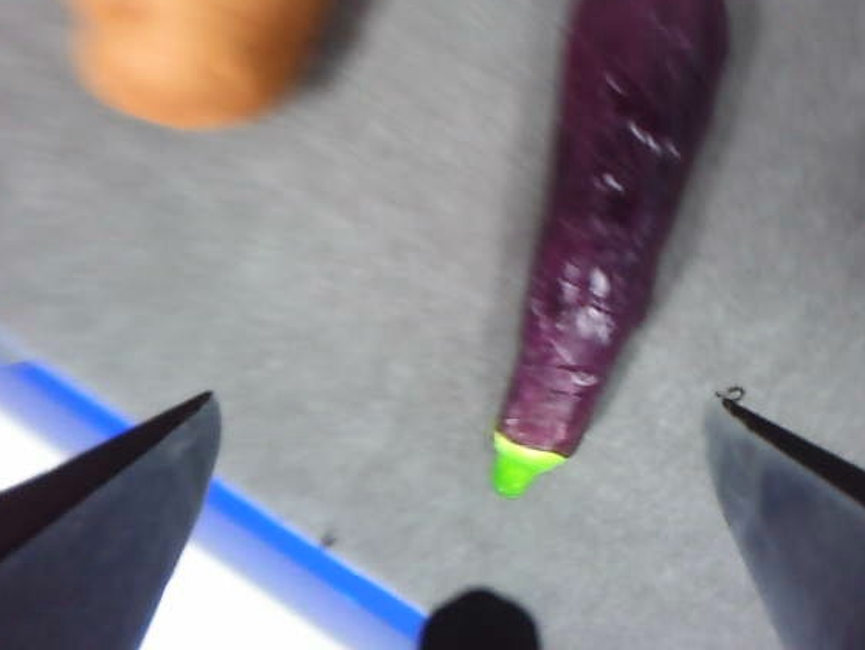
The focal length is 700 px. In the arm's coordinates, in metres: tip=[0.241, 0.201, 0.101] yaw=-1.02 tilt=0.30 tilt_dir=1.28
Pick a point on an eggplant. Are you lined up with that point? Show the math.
Eggplant: at (648, 36)
Spot straight below the gripper: (516, 330)
Offset right in the picture ≈ 0.032 m
Offset up in the picture ≈ 0.079 m
Picture right, in the arm's axes = (cos(yaw), sin(yaw)) = (cos(-1.02), sin(-1.02)) = (0.523, -0.852)
Picture up, in the arm's axes = (-sin(yaw), cos(yaw)) = (0.852, 0.523)
Move = offset right × picture right + offset up × picture up = 0.032 × (0.523, -0.852) + 0.079 × (0.852, 0.523) = (0.084, 0.014) m
Target = tip + move = (0.241, 0.201) + (0.084, 0.014) = (0.325, 0.215) m
Distance to move = √(0.084² + 0.014²) = 0.085 m
Lined up (within 0.02 m)? 0.085 ≥ 0.02, so no
